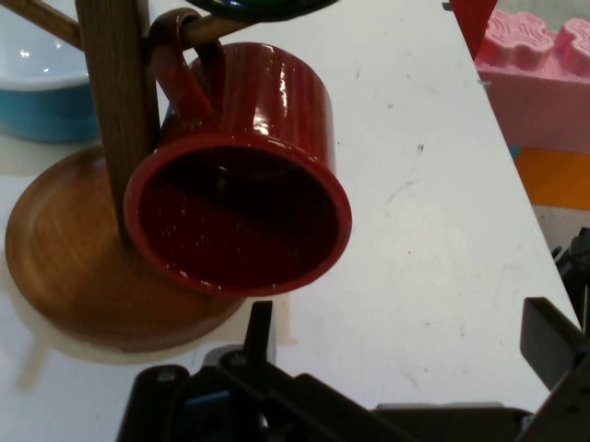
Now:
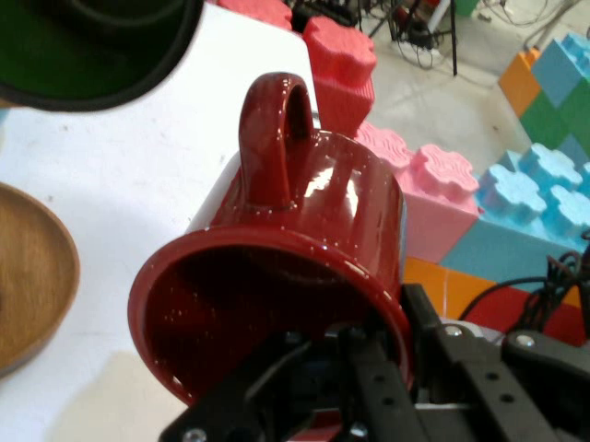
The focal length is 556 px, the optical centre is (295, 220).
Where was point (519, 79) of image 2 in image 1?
out of view
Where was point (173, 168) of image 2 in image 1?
hidden
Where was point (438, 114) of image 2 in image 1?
out of view
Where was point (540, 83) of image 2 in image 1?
out of view
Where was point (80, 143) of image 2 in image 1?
hidden
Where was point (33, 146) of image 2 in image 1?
hidden
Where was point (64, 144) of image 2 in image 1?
hidden
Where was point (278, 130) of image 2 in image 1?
moved
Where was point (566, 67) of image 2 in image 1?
out of view
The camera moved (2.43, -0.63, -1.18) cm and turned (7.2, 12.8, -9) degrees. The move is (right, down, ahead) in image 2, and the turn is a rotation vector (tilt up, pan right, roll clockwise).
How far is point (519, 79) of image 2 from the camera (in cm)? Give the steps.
Same point in image 1: out of view, so can't triangulate
Depth ≈ 262.2 cm
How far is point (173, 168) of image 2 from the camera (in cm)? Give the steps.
Same point in image 1: hidden, so can't triangulate
Depth ≈ 47.7 cm
